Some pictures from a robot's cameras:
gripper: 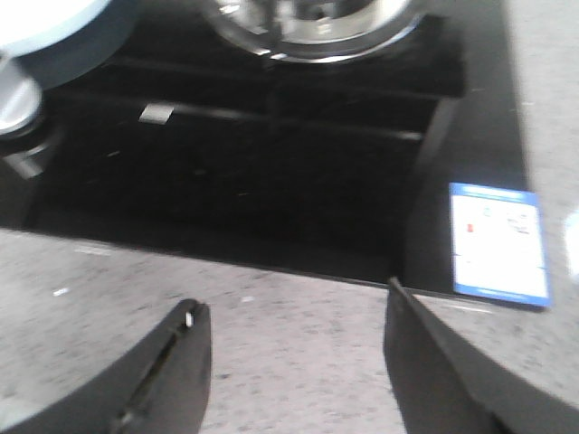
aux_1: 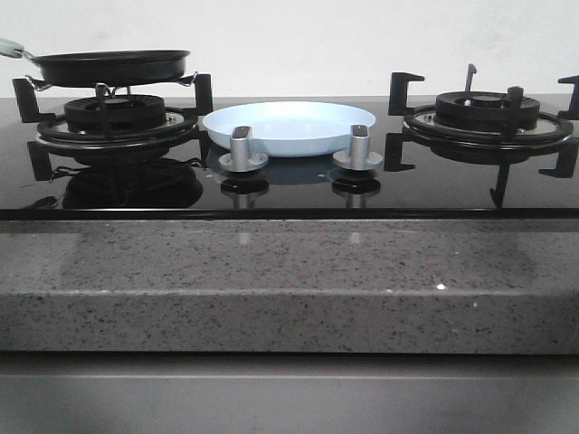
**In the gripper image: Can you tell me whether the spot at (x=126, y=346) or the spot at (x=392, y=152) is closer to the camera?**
the spot at (x=126, y=346)

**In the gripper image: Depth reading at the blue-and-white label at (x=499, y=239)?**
approximately 24.4 cm

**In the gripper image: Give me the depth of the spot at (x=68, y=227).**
approximately 25.0 cm

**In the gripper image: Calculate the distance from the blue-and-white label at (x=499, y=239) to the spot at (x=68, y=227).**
approximately 23.8 cm

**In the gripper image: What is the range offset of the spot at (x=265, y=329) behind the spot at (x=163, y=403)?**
approximately 14.7 cm

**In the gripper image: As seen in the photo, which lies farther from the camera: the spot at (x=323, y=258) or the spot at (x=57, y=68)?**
the spot at (x=57, y=68)

